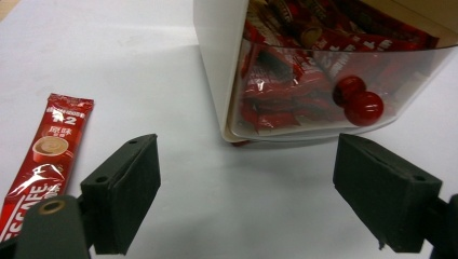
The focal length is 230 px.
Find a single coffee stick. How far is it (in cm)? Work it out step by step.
Pixel: (45, 157)
Endpoints: (24, 161), (68, 180)
Size in pixels = sqrt((68 - 24)^2 + (180 - 161)^2) = 48 px
True size: about 2.4 cm
Depth = focal length * true size / size in pixels = 230 * 2.4 / 48 = 11.5 cm
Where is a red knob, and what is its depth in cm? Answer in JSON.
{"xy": [363, 108], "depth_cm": 11.1}
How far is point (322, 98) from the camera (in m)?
0.130
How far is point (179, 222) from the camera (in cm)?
12.2
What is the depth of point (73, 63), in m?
0.207
